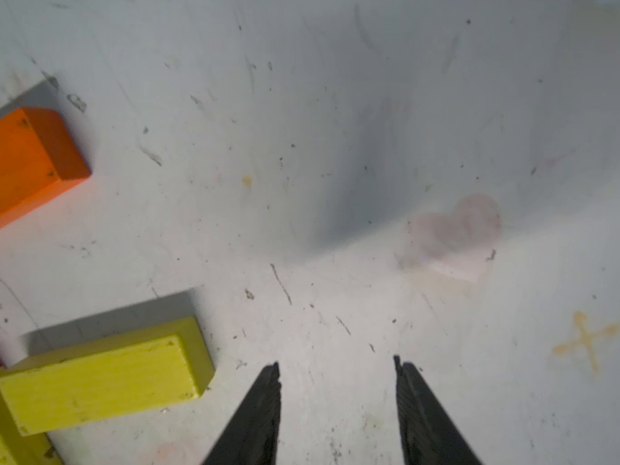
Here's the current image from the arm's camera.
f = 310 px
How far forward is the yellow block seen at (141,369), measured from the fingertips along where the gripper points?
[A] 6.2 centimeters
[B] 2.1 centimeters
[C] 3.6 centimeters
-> [B]
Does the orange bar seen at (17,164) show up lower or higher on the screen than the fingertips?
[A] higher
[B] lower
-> [A]
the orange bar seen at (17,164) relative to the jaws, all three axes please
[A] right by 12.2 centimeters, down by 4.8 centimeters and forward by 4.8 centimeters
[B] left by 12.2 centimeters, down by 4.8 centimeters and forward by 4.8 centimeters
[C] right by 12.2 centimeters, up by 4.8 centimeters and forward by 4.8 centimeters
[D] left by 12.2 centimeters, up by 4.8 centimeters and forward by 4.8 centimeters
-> [D]
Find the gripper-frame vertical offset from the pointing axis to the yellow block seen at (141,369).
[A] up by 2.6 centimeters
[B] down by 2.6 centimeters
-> [B]
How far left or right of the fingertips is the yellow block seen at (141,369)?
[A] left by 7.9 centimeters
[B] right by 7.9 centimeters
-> [A]
